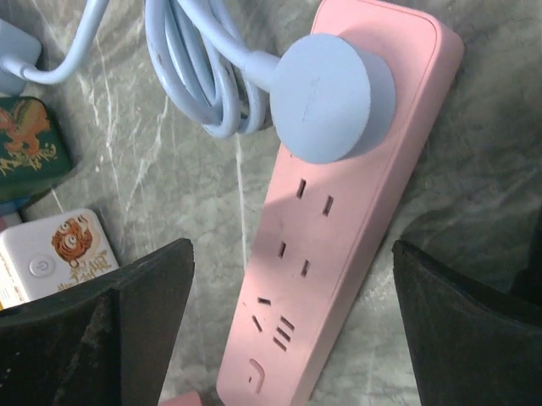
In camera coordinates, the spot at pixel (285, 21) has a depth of 151 mm.
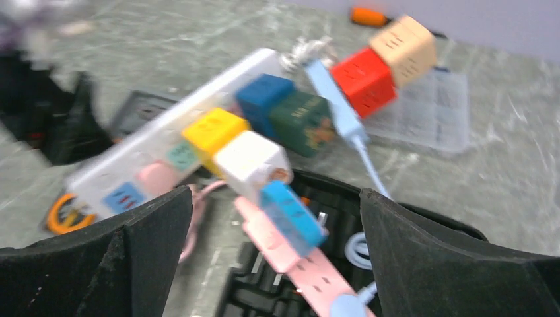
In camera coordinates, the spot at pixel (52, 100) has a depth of 277 mm.
